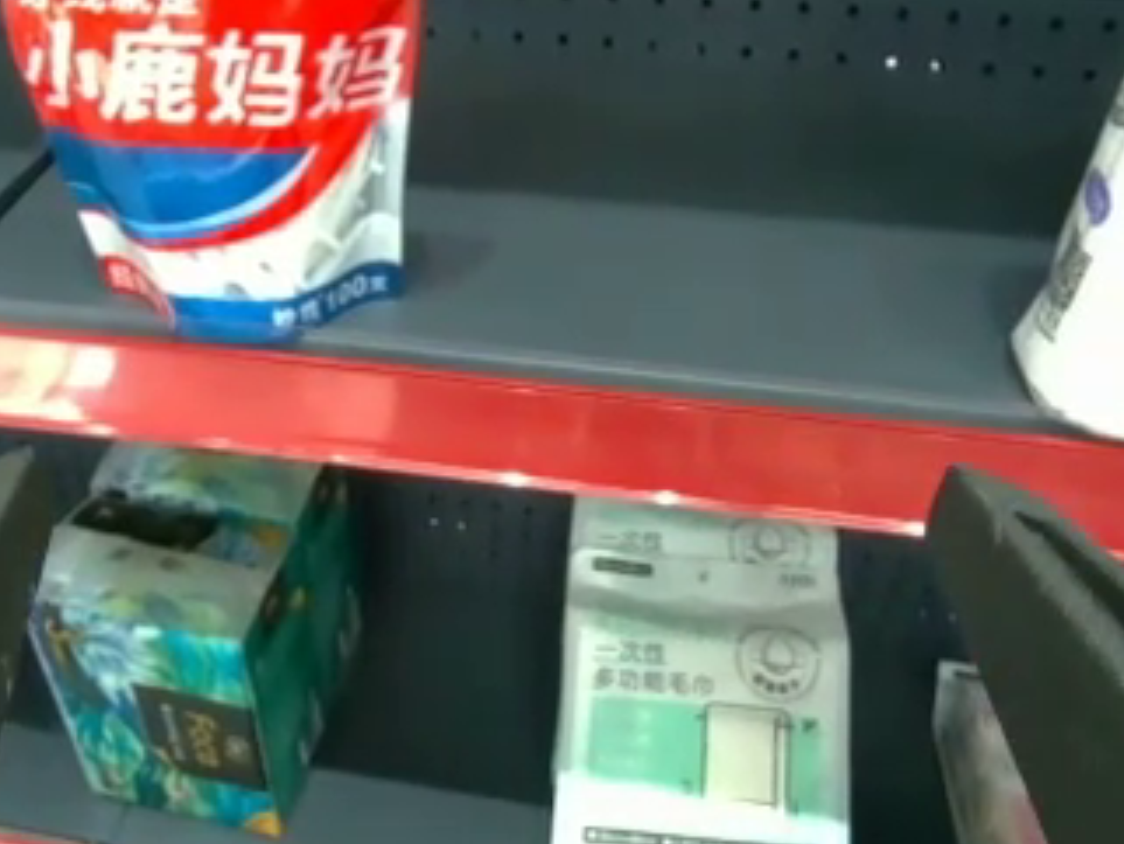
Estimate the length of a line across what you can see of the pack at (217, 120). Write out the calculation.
True span ≈ 12.3 cm
Edges: (43, 120), (407, 120)
Span in pixels = 407 - 43 = 364 px
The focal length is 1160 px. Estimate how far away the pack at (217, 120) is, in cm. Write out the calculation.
Distance from the camera = focal length * true span / span in pixels = 1160 * 12.3 / 364 = 39.2 cm
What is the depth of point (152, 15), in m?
0.361
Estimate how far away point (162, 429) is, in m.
0.421
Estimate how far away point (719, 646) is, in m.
0.676
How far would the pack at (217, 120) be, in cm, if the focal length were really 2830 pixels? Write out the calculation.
Distance from the camera = focal length * true span / span in pixels = 2830 * 12.3 / 364 = 95.6 cm
